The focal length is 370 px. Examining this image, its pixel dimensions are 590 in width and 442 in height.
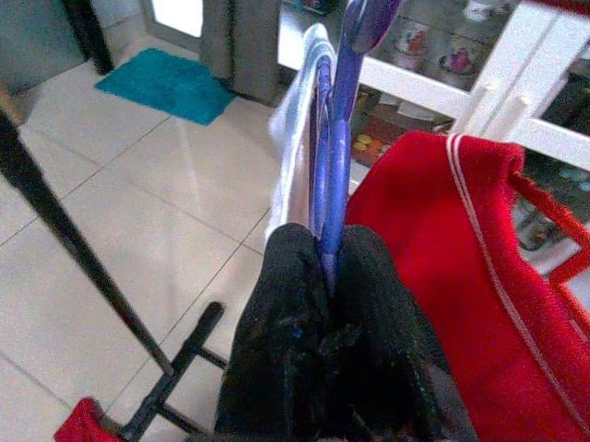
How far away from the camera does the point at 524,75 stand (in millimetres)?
682

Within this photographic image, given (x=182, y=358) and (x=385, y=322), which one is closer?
(x=385, y=322)

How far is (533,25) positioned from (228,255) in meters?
0.84

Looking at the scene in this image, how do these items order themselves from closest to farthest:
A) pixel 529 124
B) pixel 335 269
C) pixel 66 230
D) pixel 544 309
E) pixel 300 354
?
pixel 300 354
pixel 335 269
pixel 544 309
pixel 66 230
pixel 529 124

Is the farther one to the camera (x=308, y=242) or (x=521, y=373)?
(x=521, y=373)

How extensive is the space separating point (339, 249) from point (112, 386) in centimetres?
93.0

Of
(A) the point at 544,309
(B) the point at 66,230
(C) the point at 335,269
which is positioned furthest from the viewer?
(B) the point at 66,230

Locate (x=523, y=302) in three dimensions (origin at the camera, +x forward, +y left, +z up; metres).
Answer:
(0.164, -0.102, -0.036)

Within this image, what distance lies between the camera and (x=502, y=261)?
0.563 ft

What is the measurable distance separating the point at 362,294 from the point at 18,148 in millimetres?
346

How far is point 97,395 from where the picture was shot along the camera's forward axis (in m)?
0.82

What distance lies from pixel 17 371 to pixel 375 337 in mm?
1055

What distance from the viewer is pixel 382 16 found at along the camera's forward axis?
2.50 inches

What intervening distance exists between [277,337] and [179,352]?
2.915 feet

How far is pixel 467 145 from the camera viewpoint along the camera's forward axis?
18.7 cm

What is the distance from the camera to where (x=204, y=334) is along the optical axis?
2.915ft

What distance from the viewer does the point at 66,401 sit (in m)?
0.81

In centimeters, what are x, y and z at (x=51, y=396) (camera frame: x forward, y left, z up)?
(81.9, 52.6, -38.1)

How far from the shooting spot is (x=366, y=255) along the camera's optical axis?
77mm

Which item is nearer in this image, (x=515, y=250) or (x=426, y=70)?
(x=515, y=250)

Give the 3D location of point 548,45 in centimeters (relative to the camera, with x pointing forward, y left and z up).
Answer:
(63.1, -43.7, 30.2)

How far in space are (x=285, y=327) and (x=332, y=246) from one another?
2.6 centimetres

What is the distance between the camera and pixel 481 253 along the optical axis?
18.4 centimetres
